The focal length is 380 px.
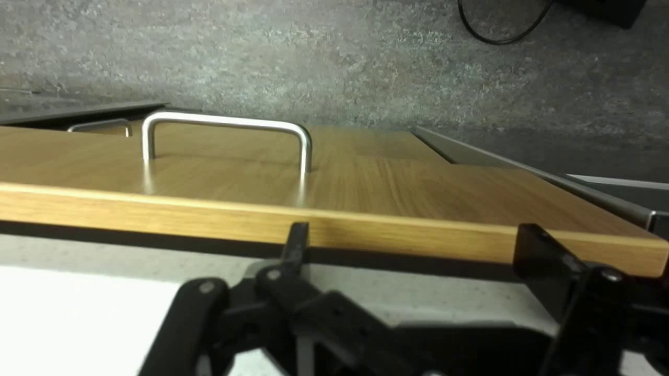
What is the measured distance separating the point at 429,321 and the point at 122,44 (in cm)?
112.9

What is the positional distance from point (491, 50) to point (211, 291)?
3.329 ft

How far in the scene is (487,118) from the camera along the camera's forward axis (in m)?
1.00

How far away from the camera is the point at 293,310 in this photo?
0.313 feet

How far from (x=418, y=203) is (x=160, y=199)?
0.399 feet

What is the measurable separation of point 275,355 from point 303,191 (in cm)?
9.7

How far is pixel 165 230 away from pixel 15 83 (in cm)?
120.9

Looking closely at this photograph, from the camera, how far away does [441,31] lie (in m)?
0.95

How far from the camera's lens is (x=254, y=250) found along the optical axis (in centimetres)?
17.4

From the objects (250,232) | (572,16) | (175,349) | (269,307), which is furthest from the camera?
(572,16)

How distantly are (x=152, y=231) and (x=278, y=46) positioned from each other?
0.90 m

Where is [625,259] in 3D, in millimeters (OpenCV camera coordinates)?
(131, 32, 174)

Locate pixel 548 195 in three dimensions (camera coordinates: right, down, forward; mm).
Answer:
(131, 4, 236)

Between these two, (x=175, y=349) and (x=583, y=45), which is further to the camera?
(x=583, y=45)

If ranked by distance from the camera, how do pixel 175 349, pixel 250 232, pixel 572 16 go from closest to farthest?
pixel 175 349 → pixel 250 232 → pixel 572 16

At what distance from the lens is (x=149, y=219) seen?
0.560 ft

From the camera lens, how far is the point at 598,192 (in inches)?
9.66

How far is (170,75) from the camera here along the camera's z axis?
3.342ft

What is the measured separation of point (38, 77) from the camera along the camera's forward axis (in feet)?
3.39

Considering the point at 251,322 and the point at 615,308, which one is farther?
the point at 251,322

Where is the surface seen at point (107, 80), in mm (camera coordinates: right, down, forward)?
(-611, -290, 1029)

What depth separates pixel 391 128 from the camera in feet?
3.37
